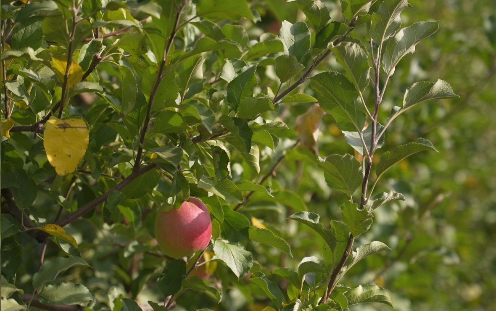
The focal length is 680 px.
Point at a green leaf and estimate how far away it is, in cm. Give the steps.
Position in the image: (401, 154)
Opposite edges: (375, 167), (428, 141)
Span in pixels = √((428 - 375)² + (167 - 141)²) = 59 px
Actual span ≈ 7.1 cm
Distance = focal length · actual span / span in pixels = 680 · 7.1 / 59 = 81.8 cm
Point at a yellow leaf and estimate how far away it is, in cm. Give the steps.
Position in the image: (65, 143)
Opposite edges: (62, 175), (68, 118)
Span in pixels = √((68 - 62)² + (175 - 118)²) = 57 px
Actual span ≈ 6.5 cm
Distance = focal length · actual span / span in pixels = 680 · 6.5 / 57 = 77.5 cm
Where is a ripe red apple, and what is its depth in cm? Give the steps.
Position in the image: (183, 228)
Opposite edges: (160, 248), (206, 207)
Span in pixels = √((206 - 160)² + (248 - 207)²) = 62 px
Actual span ≈ 7.8 cm
Distance = focal length · actual span / span in pixels = 680 · 7.8 / 62 = 85.5 cm
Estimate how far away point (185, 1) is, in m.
0.724
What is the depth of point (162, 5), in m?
0.729
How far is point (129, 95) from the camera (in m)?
0.794
